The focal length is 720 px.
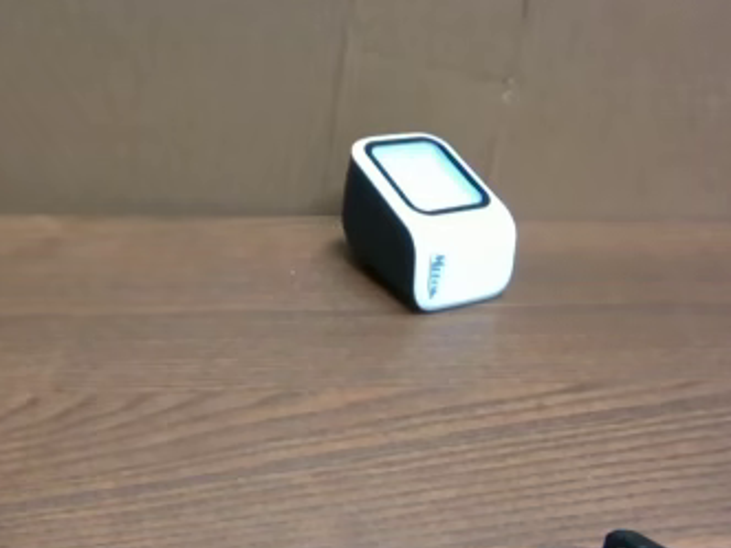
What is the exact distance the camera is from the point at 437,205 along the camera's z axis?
0.513m

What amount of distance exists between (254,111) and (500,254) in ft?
0.759

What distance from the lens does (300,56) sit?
584mm

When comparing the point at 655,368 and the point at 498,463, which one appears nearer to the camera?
the point at 498,463

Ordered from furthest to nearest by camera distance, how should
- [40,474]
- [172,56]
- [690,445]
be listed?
[172,56] > [690,445] > [40,474]

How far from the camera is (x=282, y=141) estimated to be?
24.11 inches

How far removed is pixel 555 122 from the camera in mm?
667

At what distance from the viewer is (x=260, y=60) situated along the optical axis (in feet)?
1.893

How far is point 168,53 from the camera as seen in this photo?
1.828ft

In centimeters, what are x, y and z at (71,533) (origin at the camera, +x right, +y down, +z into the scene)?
(-12.7, 11.3, 29.0)

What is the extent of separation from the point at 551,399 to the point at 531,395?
1.2 centimetres

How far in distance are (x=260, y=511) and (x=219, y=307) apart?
0.188 meters

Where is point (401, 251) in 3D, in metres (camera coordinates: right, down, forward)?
(0.022, -0.015, 0.501)

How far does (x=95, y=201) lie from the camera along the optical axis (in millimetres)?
594

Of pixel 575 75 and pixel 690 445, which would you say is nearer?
pixel 690 445

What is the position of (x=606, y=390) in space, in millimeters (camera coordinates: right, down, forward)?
(142, 71, 458)

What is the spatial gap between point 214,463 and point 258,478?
0.024 meters

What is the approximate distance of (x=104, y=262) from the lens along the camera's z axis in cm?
51.3

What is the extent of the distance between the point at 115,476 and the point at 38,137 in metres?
0.350

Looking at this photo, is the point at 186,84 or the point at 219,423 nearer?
the point at 219,423

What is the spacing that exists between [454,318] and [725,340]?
186mm

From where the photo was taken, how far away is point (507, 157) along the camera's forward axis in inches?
26.41

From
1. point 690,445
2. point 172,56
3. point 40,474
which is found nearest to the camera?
point 40,474
